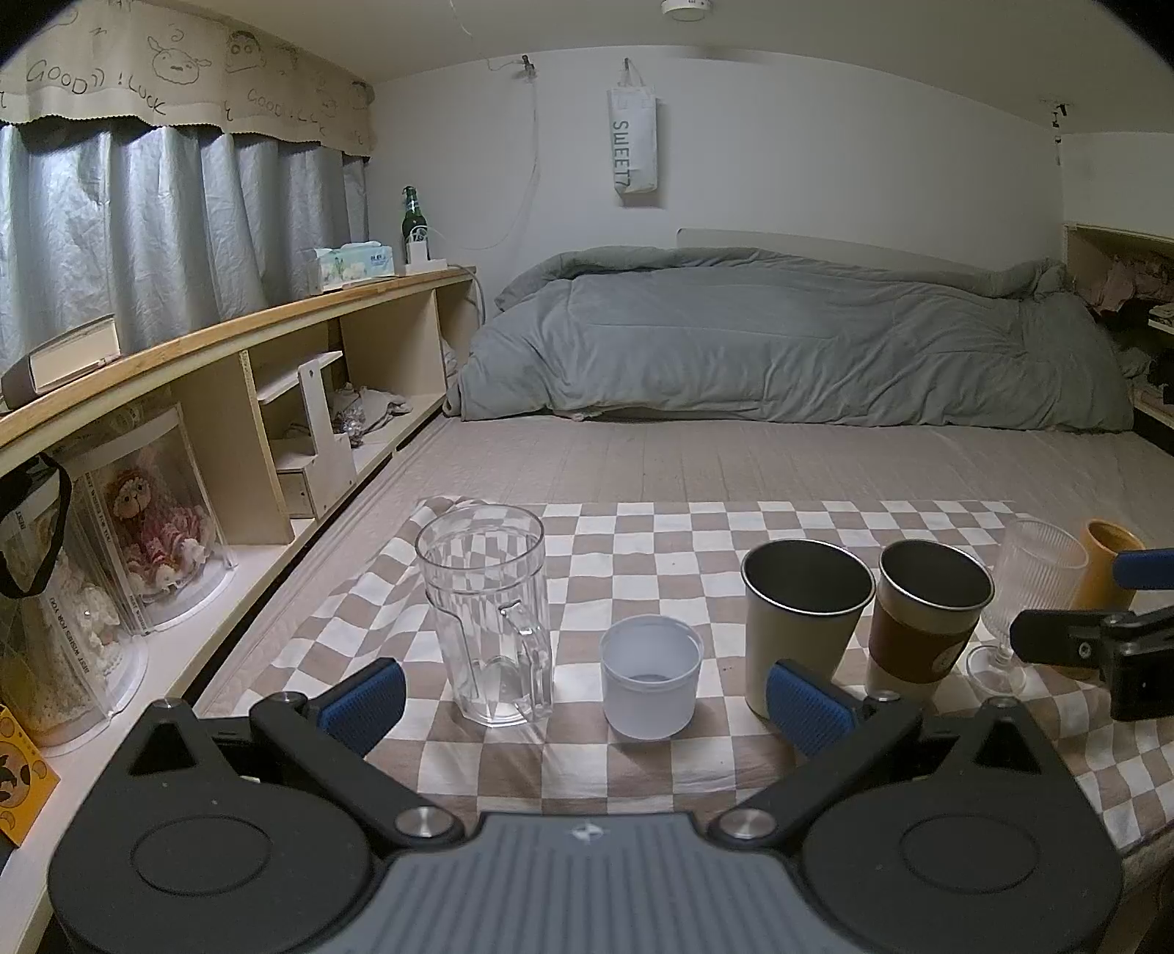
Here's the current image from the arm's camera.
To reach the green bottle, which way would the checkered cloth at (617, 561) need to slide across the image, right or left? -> Left.
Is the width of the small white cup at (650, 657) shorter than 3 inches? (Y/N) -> Y.
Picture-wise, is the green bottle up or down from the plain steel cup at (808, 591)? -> Up.
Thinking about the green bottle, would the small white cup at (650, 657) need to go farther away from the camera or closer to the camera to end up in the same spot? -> Farther.
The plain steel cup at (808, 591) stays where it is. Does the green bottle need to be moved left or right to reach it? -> Right.
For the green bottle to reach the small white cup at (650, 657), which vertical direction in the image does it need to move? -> Down.
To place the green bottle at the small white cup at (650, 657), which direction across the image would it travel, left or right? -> Right.
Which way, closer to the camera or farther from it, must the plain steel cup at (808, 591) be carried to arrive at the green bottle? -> Farther.
